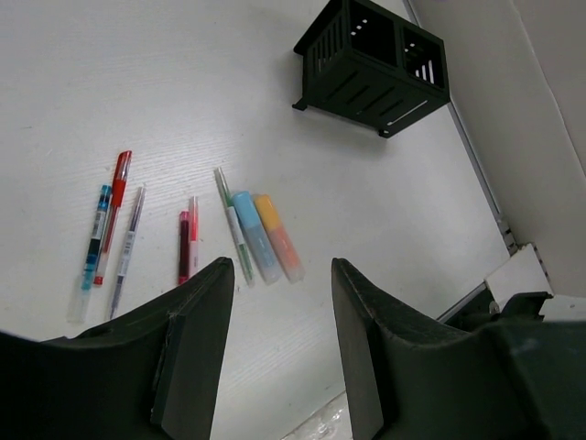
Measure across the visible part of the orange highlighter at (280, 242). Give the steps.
Physical size: about 12.3 cm
Endpoints: (259, 194), (298, 280)
Apparent size = sqrt((298 - 259)^2 + (280 - 194)^2) = 94 px
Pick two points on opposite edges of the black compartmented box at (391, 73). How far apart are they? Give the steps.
Physical size: about 23.4 cm
Endpoints: (297, 43), (449, 92)
Apparent size = sqrt((449 - 297)^2 + (92 - 43)^2) = 160 px
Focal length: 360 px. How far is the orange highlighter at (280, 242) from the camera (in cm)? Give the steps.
Depth = focal length * physical size / apparent size = 360 * 12.3 / 94 = 47.1 cm
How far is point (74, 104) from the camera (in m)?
0.386
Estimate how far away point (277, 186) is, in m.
0.488
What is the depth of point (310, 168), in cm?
52.2
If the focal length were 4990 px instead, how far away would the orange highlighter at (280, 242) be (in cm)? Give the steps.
Depth = focal length * physical size / apparent size = 4990 * 12.3 / 94 = 652.9 cm
